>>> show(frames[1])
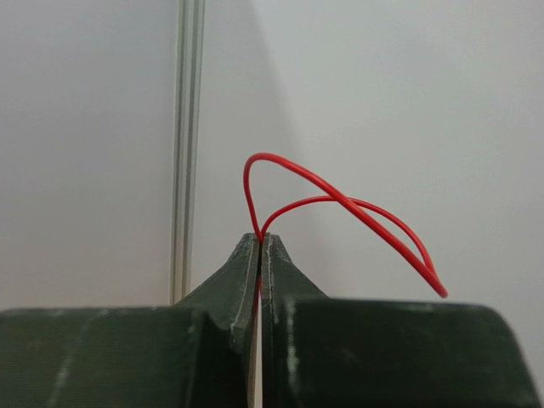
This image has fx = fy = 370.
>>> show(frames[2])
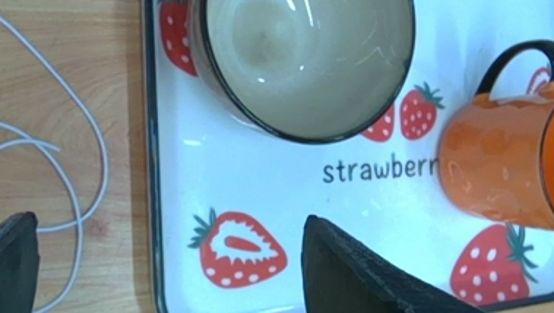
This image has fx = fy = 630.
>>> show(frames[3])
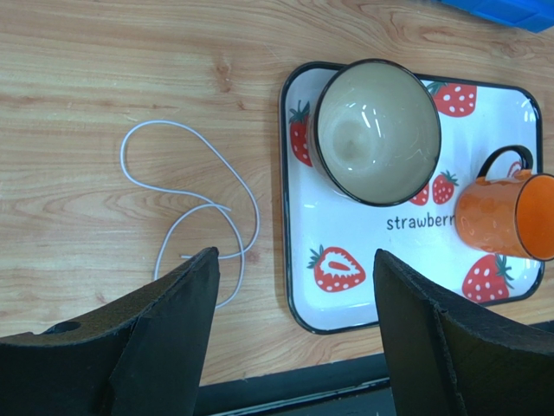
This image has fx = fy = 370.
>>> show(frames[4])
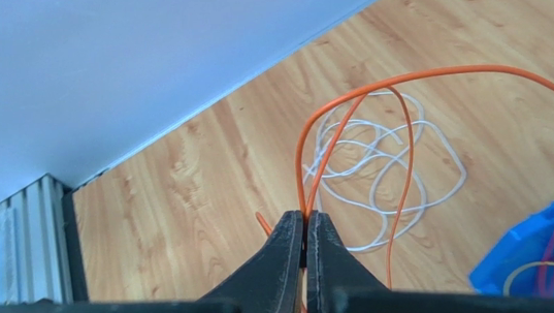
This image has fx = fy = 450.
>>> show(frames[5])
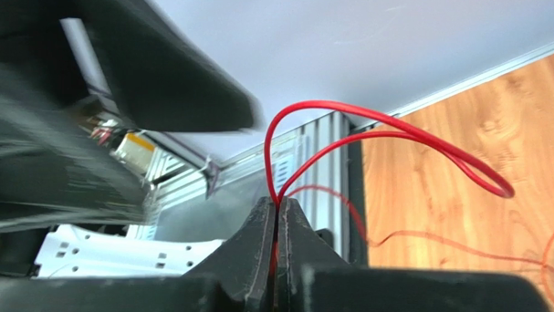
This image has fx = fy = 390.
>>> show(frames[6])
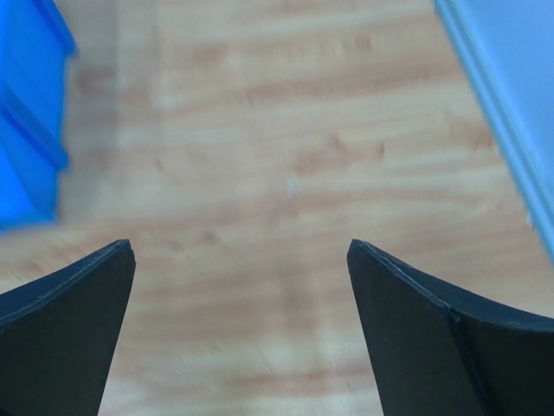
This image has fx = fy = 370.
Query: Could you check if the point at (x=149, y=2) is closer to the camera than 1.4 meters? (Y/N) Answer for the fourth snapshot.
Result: Y.
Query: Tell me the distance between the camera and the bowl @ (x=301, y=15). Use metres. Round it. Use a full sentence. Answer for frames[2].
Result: The distance from the camera to the bowl @ (x=301, y=15) comes out to 0.38 meters.
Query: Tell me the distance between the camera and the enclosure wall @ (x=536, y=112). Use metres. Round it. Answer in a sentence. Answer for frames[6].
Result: The z-distance from the camera to the enclosure wall @ (x=536, y=112) is 0.34 meters.
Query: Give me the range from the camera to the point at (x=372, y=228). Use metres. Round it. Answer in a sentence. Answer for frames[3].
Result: The picture puts the point at (x=372, y=228) at a depth of 0.40 meters.
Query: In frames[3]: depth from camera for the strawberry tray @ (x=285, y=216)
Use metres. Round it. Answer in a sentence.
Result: Seen from the camera, the strawberry tray @ (x=285, y=216) lies at a depth of 0.36 meters.
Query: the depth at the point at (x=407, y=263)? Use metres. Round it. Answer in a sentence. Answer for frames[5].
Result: The camera sees the point at (x=407, y=263) at a depth of 0.44 meters.
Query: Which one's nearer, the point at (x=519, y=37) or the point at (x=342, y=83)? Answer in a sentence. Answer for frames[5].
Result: Between the point at (x=519, y=37) and the point at (x=342, y=83), the lens is nearest to the point at (x=519, y=37).
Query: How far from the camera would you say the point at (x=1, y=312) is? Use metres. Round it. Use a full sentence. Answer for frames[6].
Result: The distance from the camera to the point at (x=1, y=312) comes out to 0.07 meters.
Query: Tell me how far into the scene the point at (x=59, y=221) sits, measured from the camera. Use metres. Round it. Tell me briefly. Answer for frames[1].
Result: The depth of the point at (x=59, y=221) is 0.56 meters.
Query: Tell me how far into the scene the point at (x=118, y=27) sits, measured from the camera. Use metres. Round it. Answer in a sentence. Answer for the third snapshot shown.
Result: Seen from the camera, the point at (x=118, y=27) lies at a depth of 0.32 meters.
